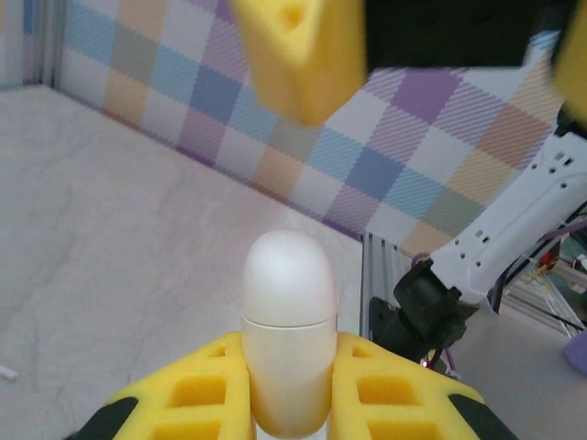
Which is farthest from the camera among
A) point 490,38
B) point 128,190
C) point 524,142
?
point 524,142

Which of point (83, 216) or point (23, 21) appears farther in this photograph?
point (23, 21)

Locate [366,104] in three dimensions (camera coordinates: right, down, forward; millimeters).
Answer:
(143, -215, 660)

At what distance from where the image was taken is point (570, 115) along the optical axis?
0.352m

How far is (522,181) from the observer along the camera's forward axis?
369mm

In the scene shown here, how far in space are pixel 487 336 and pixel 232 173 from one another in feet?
1.913

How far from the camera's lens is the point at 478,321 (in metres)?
0.667

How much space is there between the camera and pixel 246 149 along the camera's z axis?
29.30 inches

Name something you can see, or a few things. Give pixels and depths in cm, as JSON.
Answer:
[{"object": "white egg-shaped charging case", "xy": [286, 293], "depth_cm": 6.7}]

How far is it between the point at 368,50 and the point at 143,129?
2.443ft

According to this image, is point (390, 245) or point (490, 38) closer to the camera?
point (490, 38)

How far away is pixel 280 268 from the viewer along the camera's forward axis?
69 millimetres

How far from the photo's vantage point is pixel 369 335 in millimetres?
516

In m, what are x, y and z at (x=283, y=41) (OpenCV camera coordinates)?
(-0.001, -0.033, 0.065)

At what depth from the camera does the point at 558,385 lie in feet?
1.980

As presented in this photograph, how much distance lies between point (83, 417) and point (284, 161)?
1.817 ft

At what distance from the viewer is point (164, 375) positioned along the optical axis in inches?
2.59
